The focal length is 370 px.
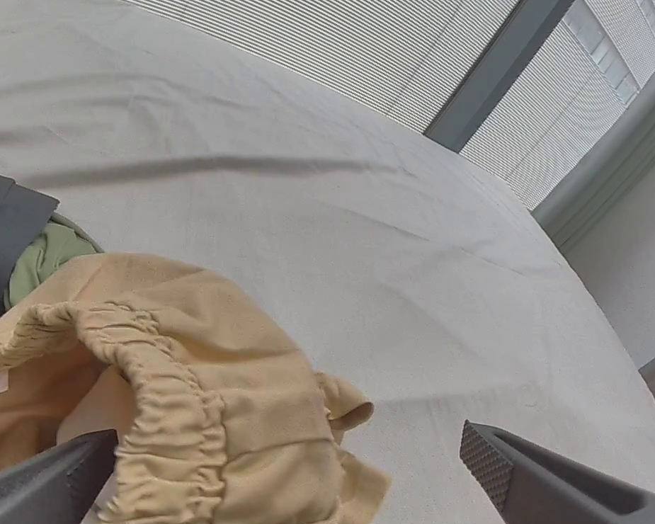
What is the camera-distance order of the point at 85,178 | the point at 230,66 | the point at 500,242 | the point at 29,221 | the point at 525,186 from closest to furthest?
the point at 29,221 → the point at 85,178 → the point at 230,66 → the point at 500,242 → the point at 525,186

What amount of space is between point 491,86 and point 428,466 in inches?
53.13

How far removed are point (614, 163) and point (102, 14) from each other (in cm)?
207.7

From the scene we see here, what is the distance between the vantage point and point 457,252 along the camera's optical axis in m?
0.662

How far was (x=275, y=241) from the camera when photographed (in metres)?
0.398

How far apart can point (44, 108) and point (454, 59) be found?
1.348 meters

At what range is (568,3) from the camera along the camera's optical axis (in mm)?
1009

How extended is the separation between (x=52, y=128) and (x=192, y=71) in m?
0.367

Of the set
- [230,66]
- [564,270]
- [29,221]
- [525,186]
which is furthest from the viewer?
[525,186]

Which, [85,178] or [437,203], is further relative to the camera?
[437,203]

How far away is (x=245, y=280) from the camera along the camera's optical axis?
13.22 inches

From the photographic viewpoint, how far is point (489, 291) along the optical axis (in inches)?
24.71

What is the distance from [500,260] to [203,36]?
91.2 centimetres

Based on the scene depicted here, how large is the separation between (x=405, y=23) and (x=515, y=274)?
887 millimetres

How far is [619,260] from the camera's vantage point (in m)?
1.704

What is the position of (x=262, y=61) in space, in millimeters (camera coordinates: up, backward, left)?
(539, -896, 166)

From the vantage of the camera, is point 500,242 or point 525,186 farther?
point 525,186

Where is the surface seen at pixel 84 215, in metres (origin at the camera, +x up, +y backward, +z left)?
(0.040, -0.275, 0.210)

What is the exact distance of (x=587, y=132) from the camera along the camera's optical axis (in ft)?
4.892

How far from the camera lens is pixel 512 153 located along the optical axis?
149.1cm

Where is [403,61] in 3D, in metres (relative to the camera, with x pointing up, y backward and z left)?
(0.703, -1.190, -0.283)

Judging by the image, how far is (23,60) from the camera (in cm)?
35.5

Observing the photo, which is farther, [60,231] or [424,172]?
[424,172]
